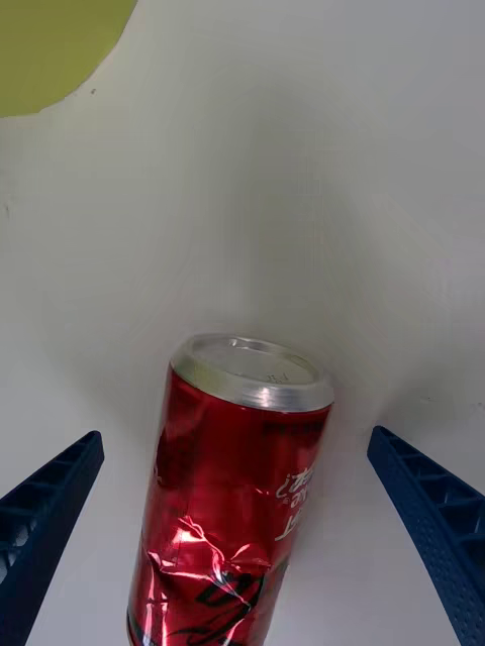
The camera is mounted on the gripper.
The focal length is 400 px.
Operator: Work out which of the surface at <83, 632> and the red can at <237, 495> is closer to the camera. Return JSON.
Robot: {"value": "red can at <237, 495>"}
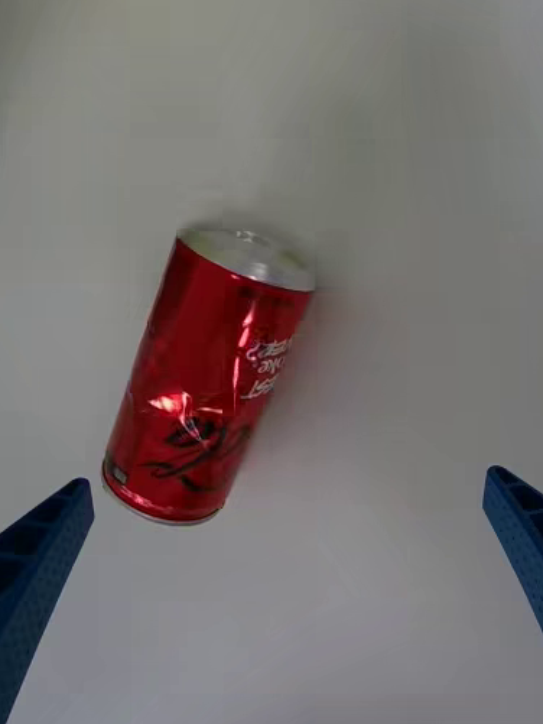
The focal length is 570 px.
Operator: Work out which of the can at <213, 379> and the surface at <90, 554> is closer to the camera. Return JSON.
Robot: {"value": "can at <213, 379>"}
